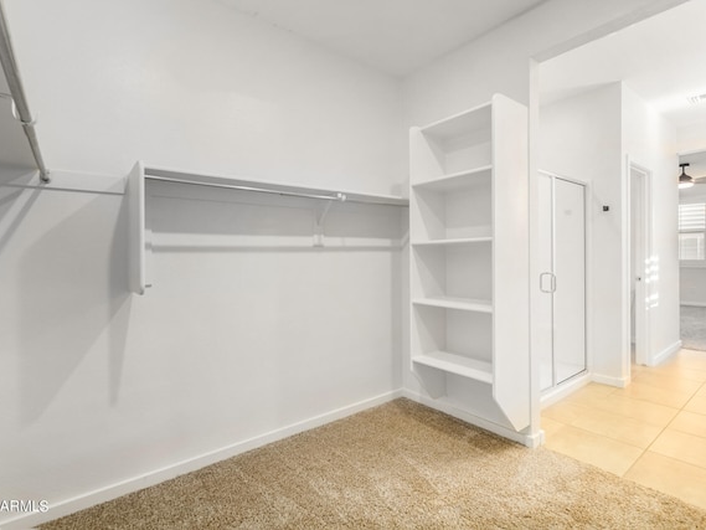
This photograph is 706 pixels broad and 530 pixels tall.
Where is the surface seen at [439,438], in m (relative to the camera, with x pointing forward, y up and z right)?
(2.35, -1.09, 0.55)

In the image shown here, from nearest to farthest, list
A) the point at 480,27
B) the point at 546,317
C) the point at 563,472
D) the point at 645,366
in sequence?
the point at 563,472
the point at 480,27
the point at 546,317
the point at 645,366

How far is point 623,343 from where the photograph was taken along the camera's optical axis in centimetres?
326

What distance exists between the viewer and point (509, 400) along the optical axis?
209cm

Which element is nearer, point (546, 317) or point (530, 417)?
point (530, 417)

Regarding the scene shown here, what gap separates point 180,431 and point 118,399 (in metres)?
0.37

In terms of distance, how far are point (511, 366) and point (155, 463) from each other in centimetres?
198

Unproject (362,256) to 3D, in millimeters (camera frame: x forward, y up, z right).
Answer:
(2771, 65, 75)

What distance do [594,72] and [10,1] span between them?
12.4ft

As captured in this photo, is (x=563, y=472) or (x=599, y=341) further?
(x=599, y=341)

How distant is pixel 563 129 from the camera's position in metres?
3.65

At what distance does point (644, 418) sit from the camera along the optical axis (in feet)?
8.69

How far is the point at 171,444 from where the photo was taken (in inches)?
78.4

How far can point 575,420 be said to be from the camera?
265 cm

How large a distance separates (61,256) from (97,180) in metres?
0.38

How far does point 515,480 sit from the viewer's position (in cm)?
190

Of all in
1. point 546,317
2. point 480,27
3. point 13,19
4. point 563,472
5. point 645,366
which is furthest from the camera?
point 645,366

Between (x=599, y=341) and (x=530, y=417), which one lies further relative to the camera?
(x=599, y=341)

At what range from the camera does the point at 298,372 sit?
8.04ft

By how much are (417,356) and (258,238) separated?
130 cm

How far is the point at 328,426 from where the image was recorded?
8.32ft

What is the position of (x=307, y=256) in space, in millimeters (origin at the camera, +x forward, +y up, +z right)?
(2485, 58, -301)

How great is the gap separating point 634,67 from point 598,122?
0.49 m
